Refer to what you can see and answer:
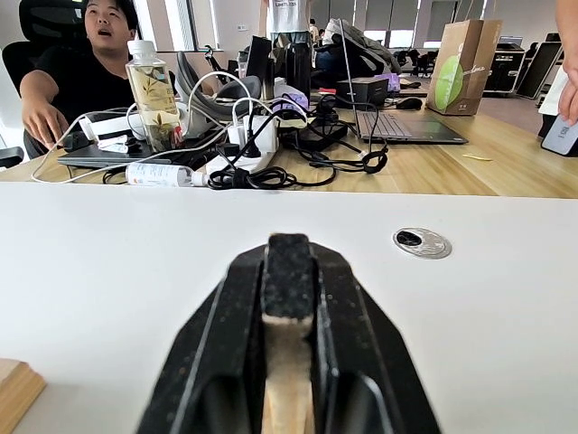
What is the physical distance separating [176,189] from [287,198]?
180 mm

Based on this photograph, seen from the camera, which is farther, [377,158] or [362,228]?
[377,158]

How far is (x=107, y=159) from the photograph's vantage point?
52.5cm

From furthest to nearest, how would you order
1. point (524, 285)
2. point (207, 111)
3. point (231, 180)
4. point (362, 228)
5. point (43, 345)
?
1. point (207, 111)
2. point (231, 180)
3. point (362, 228)
4. point (524, 285)
5. point (43, 345)

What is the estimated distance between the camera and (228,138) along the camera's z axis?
0.56 m

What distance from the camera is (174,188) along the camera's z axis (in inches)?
17.29

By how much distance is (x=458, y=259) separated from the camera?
28.6 centimetres

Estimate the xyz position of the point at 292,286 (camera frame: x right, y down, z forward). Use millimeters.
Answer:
(1, 13, 68)

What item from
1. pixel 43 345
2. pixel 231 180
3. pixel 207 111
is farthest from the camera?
pixel 207 111

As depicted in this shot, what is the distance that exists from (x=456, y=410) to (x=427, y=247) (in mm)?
172

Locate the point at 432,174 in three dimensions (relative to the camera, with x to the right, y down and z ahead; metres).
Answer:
(0.265, -0.110, 0.510)

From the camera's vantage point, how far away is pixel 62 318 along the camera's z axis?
0.23 meters

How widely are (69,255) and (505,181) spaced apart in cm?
64.8

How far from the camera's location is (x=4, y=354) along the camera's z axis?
0.20 meters

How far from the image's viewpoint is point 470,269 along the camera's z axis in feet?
0.89

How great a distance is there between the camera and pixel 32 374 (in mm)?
168

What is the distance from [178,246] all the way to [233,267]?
0.852 ft

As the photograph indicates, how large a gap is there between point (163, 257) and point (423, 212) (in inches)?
12.81

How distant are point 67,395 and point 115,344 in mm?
40

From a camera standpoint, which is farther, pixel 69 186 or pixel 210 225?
pixel 69 186

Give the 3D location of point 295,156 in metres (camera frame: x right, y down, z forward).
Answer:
(0.014, -0.167, 0.597)

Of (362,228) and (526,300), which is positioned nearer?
(526,300)

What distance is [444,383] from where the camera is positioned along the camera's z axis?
0.588ft
